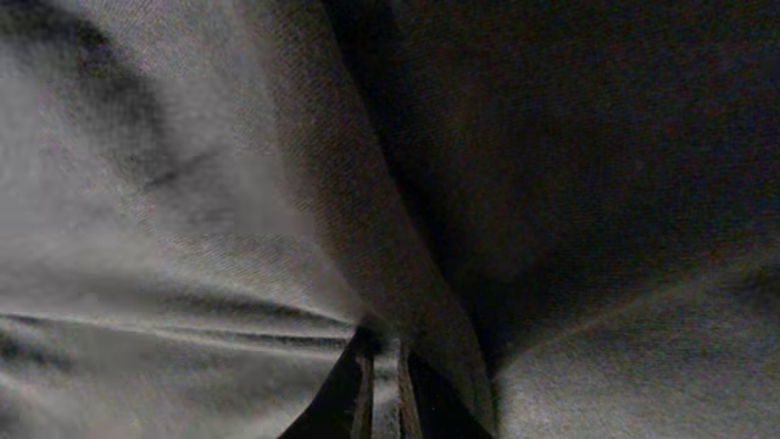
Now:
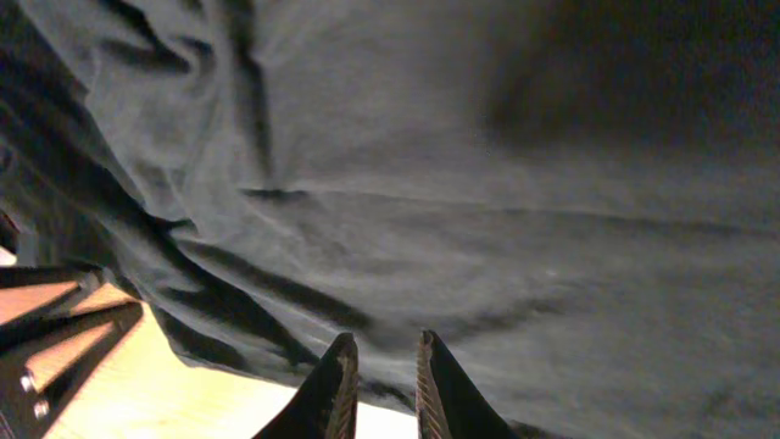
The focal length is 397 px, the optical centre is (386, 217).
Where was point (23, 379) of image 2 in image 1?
out of view
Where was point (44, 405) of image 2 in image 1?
out of view
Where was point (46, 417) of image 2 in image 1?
out of view
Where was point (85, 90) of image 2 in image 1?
out of view
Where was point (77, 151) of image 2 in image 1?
out of view
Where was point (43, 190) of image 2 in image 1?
out of view
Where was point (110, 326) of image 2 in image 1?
out of view
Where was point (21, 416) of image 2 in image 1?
out of view
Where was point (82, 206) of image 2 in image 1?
out of view
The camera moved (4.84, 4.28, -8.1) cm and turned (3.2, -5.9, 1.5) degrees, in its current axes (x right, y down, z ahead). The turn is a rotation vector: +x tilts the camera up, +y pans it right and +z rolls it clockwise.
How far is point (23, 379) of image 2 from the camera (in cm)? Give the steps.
Match in image 1: out of view, so can't triangulate
Depth by eye ≈ 17.6 cm
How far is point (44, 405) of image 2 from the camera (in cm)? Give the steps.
Match in image 1: out of view, so can't triangulate
Depth by eye ≈ 19.0 cm
